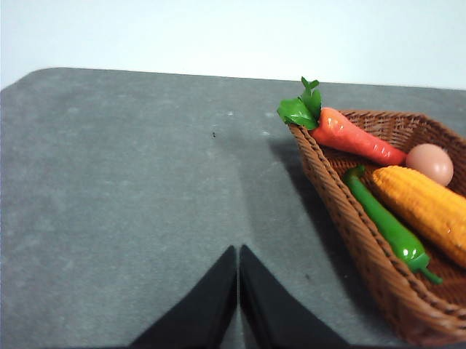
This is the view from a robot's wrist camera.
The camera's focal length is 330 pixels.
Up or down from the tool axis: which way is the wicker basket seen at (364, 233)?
down
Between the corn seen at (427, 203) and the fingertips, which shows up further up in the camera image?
the corn seen at (427, 203)
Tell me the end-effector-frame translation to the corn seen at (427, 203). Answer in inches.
6.3 in to the right / 2.0 in down / 6.1 in forward
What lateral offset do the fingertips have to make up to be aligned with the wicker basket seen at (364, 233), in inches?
3.3 in to the right
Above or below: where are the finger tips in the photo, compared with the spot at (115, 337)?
above
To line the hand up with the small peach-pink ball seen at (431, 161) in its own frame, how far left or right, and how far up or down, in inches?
8.1 in to the right / 1.6 in down
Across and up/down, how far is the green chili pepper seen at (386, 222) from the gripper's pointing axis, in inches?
4.7 in to the right / 2.4 in down
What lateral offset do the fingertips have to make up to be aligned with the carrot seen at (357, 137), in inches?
5.3 in to the right
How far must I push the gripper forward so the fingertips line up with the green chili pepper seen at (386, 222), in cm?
13.4 cm
